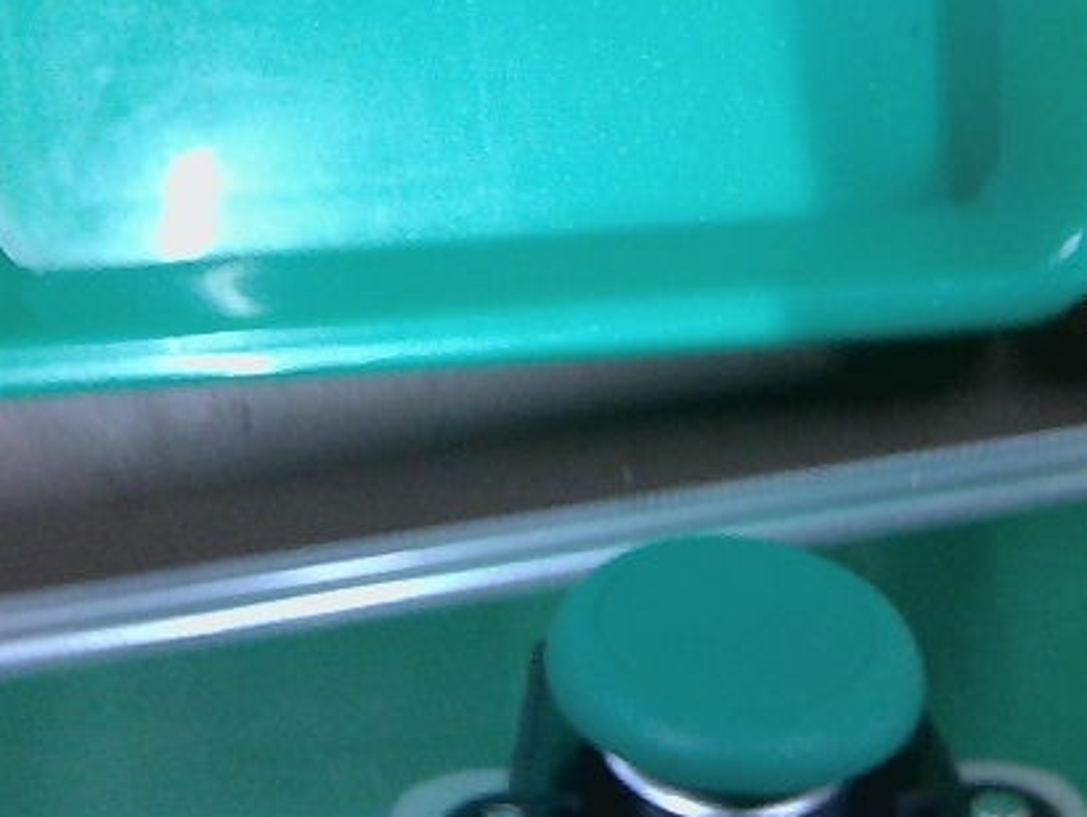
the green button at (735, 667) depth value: 13 cm
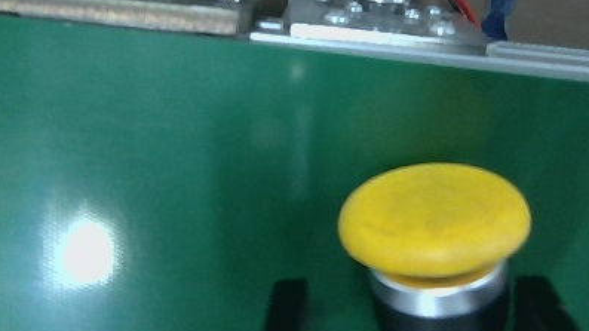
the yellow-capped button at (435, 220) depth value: 14 cm
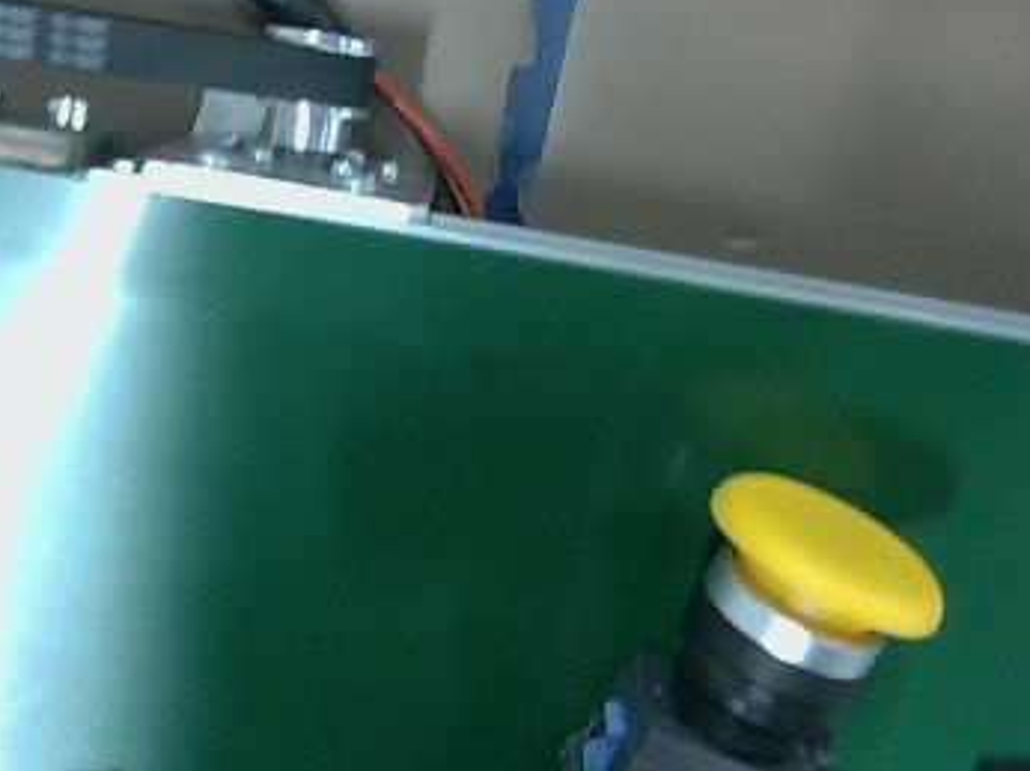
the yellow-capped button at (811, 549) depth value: 21 cm
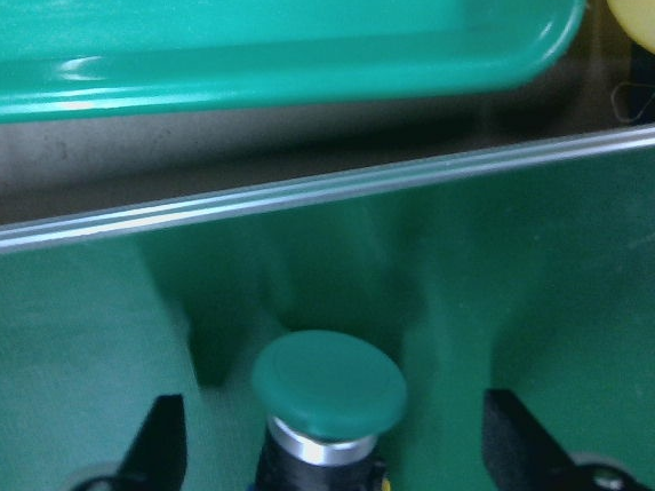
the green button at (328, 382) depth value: 13 cm
